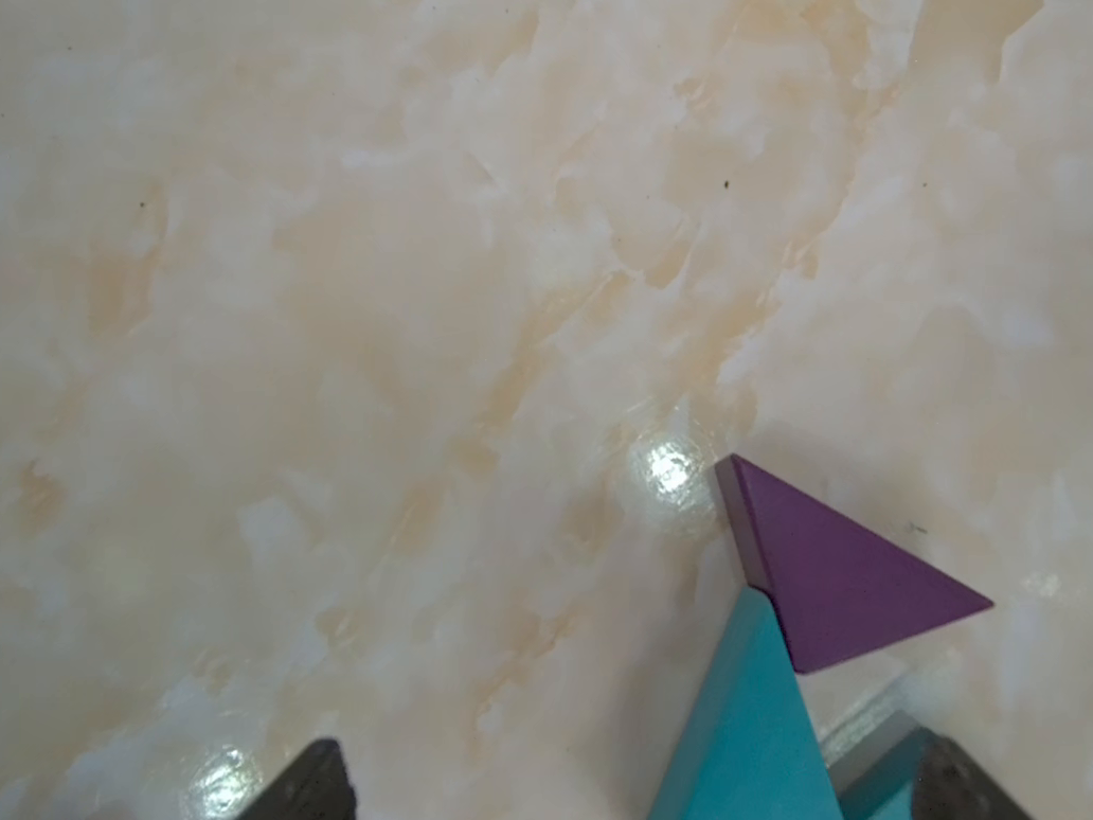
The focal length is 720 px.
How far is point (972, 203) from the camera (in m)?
0.183
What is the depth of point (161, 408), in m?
0.170
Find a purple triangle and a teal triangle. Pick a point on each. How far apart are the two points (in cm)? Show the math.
Purple triangle: pixel (861, 596), depth ≈ 13.8 cm
Teal triangle: pixel (741, 813), depth ≈ 13.0 cm
Difference in the image plane ≈ 4.2 cm
Depth difference = 13.8 - 13.0 = 0.8 cm
Total distance = √(difference in the image plane² + depth difference²) = √(4.2² + 0.8²) = 4.3 cm
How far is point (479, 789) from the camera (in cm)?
15.7
